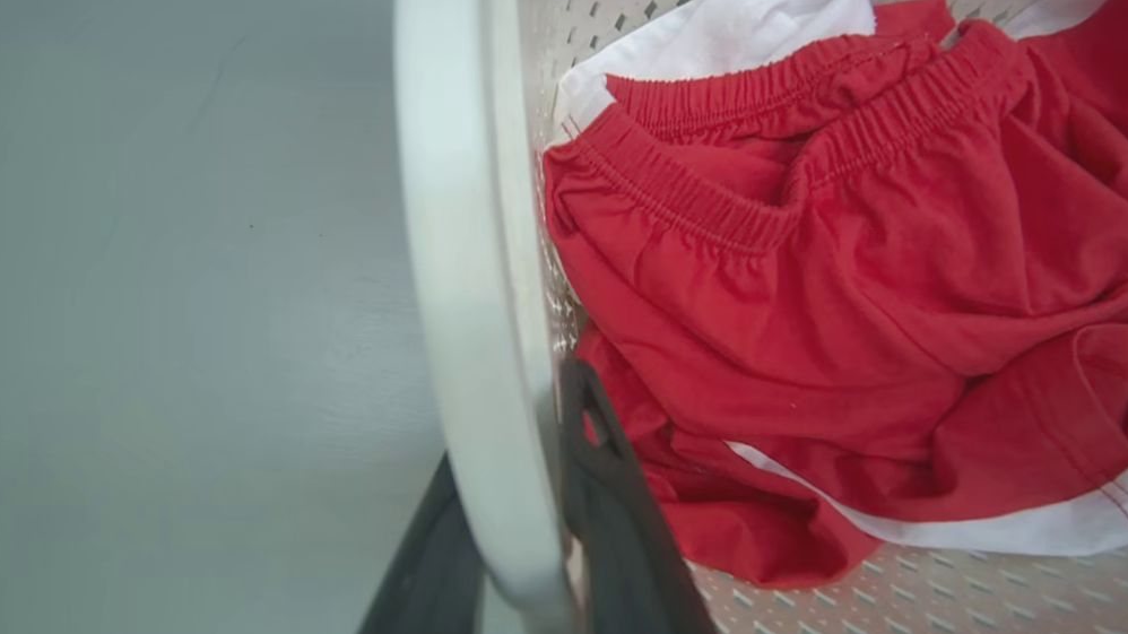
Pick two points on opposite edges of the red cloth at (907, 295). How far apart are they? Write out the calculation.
True size ~ 18.8 cm
Edge pixels: (885, 4), (926, 546)
Apparent size = sqrt((926 - 885)**2 + (546 - 4)**2) = 544 px
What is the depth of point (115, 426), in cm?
21.1
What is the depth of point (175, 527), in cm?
21.4
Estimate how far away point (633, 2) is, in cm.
17.5
